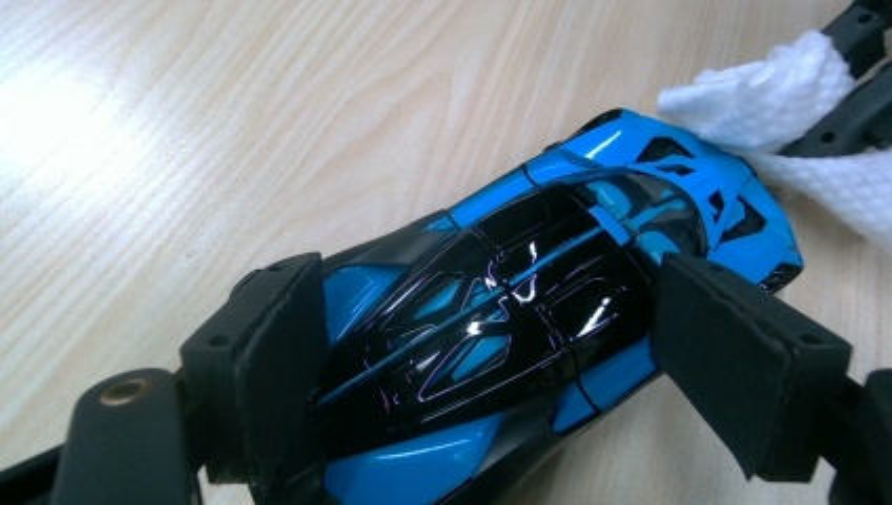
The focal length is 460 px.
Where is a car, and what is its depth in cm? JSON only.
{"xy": [491, 304], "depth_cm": 9.4}
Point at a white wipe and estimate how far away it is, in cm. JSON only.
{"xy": [752, 106], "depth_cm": 11.4}
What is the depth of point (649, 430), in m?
0.12
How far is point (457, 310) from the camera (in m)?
0.09
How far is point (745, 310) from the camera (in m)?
0.07
